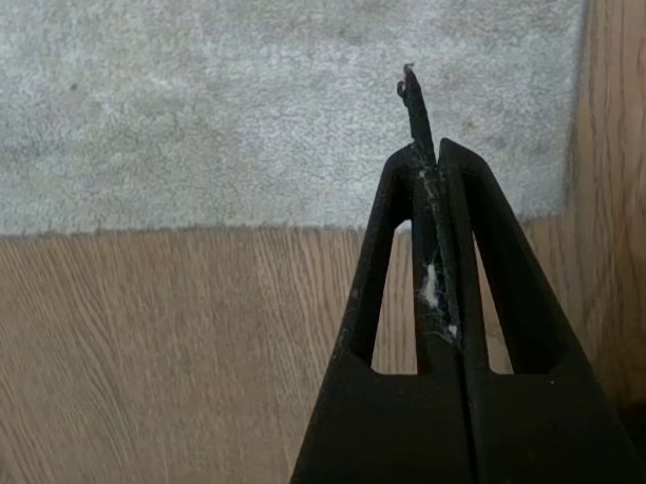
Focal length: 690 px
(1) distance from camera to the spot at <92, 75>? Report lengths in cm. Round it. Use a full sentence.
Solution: In this image, the depth of the spot at <92, 75> is roughly 46 centimetres.
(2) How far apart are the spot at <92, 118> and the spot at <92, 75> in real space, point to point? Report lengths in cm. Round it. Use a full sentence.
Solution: In the real scene, the spot at <92, 118> and the spot at <92, 75> are separated by 3 centimetres, point to point.
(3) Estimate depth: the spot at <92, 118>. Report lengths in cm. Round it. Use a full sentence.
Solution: From the viewpoint of this photo, the spot at <92, 118> is 47 centimetres away.
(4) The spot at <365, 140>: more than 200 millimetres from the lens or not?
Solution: yes
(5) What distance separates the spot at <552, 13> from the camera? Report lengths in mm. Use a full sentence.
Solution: In this image, the depth of the spot at <552, 13> is roughly 409 millimetres.
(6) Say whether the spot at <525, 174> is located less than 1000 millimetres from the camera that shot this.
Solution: yes
